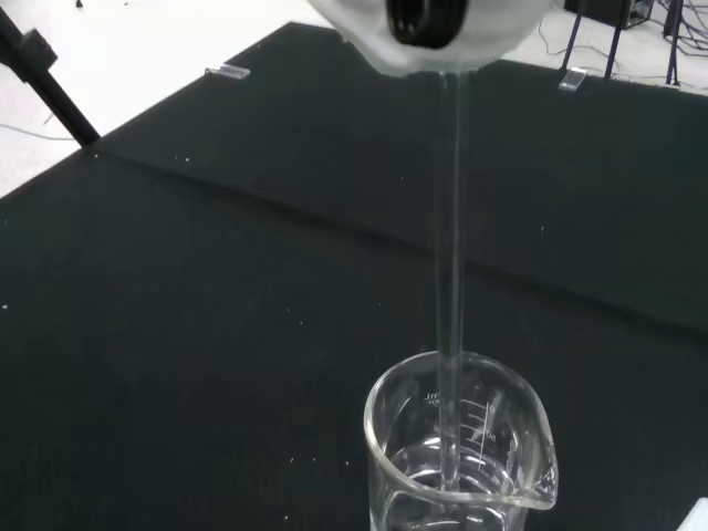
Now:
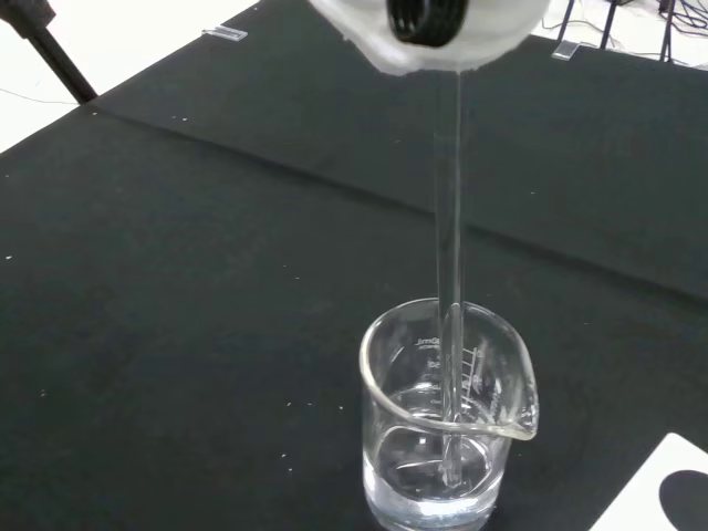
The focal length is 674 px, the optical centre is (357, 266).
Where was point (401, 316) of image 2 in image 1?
[407, 370]
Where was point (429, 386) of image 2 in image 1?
[438, 441]
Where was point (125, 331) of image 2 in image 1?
[123, 383]
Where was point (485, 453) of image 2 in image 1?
[502, 517]
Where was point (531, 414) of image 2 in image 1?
[550, 478]
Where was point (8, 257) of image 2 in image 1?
[4, 306]
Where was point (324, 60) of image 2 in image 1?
[327, 96]
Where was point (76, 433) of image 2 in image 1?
[71, 495]
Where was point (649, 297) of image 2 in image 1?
[669, 336]
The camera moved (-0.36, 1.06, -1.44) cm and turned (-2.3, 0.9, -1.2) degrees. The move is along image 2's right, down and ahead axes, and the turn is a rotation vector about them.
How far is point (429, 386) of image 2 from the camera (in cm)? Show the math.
Match in image 1: (438, 441)
Lens distortion: small
Without the rotation = (438, 441) rotated by (2.3, -0.9, 1.2) degrees = (423, 414)
Shift in y = 414 - 386 = 28 px
Pixels from centre = 414 - 266 = 148 px
Depth = (focal length * move down - pixels from centre * move ahead) / shift = (674 * 1.06 - 148 * (-1.44)) / 28 = (714.44 - (-213.12)) / 28 = 927.56 / 28 = 33.1 cm
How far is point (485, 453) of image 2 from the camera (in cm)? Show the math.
Match in image 1: (502, 517)
Lens distortion: small
Without the rotation = (502, 517) rotated by (2.3, -0.9, 1.2) degrees = (484, 489)
Shift in y = 489 - 453 = 36 px
Pixels from centre = 489 - 266 = 223 px
Depth = (focal length * move down - pixels from centre * move ahead) / shift = (674 * 1.06 - 223 * (-1.44)) / 36 = (714.44 - (-321.12)) / 36 = 1035.56 / 36 = 28.8 cm
